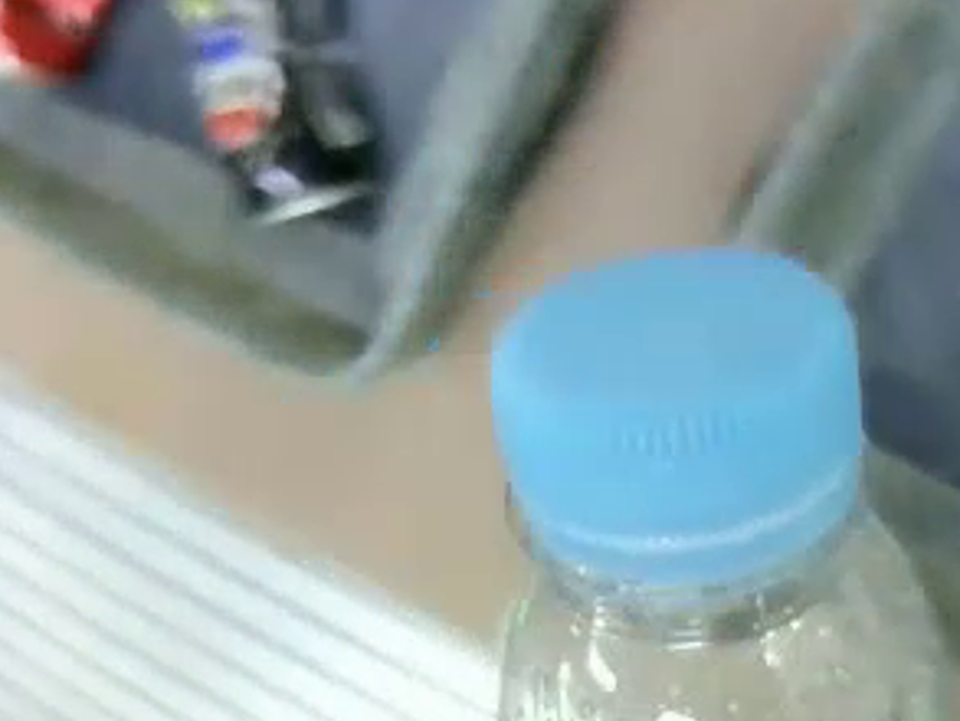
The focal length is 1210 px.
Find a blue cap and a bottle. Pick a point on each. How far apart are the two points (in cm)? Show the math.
Blue cap: pixel (673, 391), depth ≈ 9.1 cm
Bottle: pixel (725, 716), depth ≈ 10.3 cm
Difference across the image ≈ 2.7 cm
Depth difference = 10.3 − 9.1 = 1.2 cm
Distance = √(difference across the image² + depth difference²) = √(2.7² + 1.2²) = 3.0 cm
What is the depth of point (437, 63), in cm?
41.9
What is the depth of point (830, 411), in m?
0.09
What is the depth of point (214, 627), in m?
0.69
